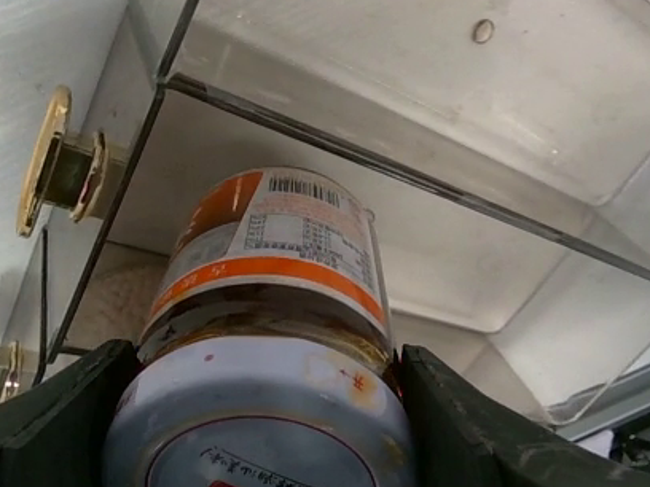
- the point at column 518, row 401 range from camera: 11.8 inches.
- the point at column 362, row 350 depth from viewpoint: 4.7 inches.
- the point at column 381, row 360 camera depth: 4.8 inches.
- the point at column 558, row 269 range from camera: 12.1 inches.
